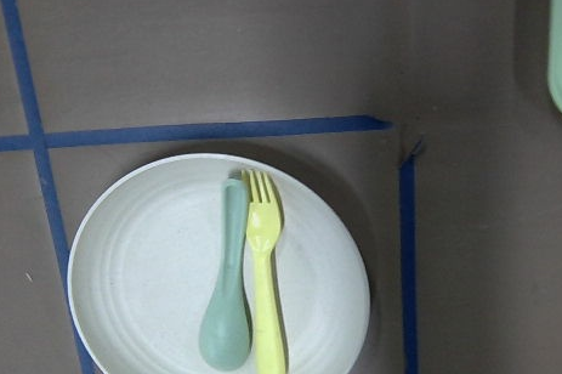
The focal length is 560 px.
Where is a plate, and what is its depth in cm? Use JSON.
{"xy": [147, 244], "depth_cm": 38.3}
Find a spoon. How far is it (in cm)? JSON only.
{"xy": [225, 334], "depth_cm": 39.1}
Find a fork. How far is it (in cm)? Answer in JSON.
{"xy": [264, 226], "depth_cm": 36.7}
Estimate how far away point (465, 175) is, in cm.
36.6
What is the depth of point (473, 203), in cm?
37.2
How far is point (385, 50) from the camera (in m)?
0.344
